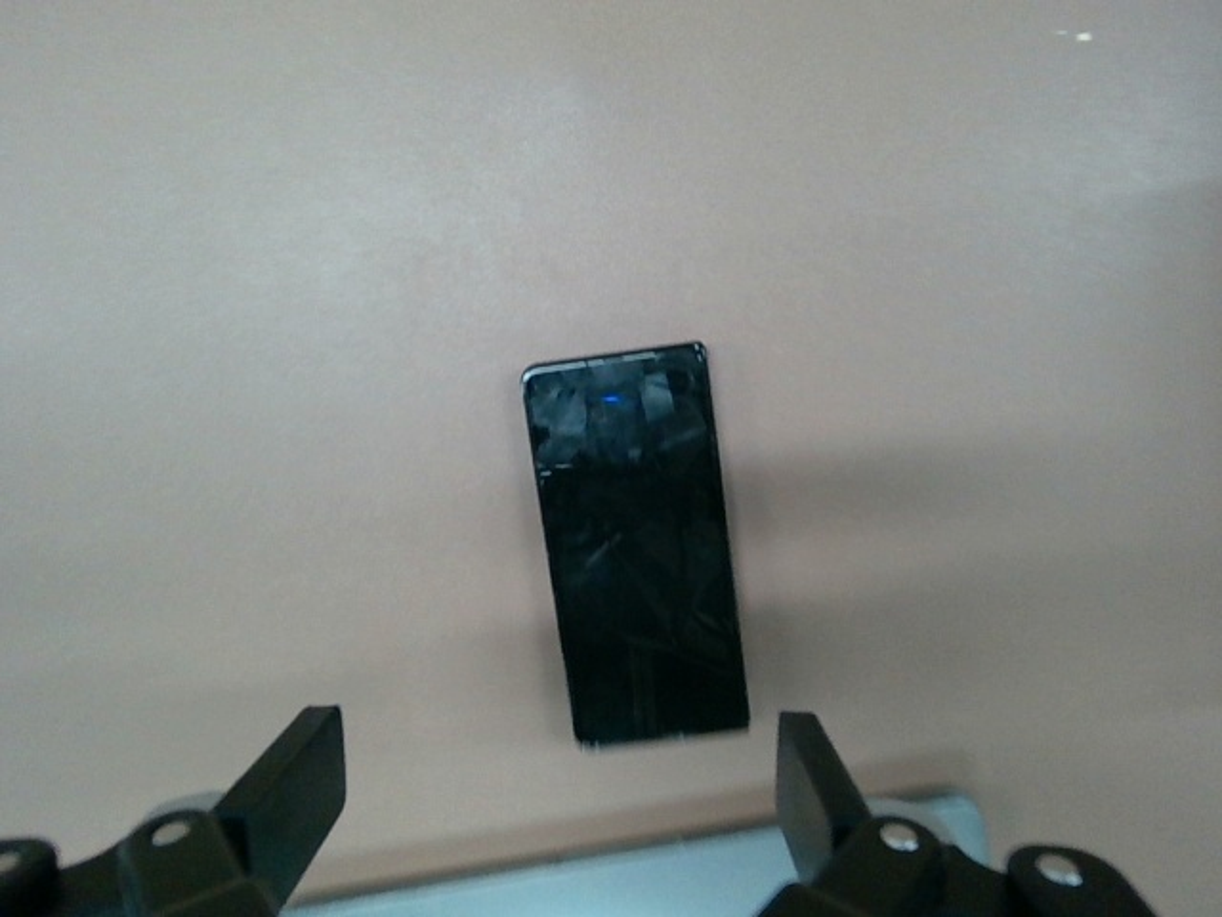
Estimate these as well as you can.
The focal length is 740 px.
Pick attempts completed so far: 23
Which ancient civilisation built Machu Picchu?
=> The Inca
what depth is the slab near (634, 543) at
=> 0.285 metres
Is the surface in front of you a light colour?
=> Yes, the surface is a light, pinkish-beige colour.
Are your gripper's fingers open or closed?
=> They are open.
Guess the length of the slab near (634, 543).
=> 0.153 metres
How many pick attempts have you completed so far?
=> I have completed 23 pick attempts so far.
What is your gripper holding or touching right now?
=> My gripper isn't holding anything.
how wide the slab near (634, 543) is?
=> 0.070 metres
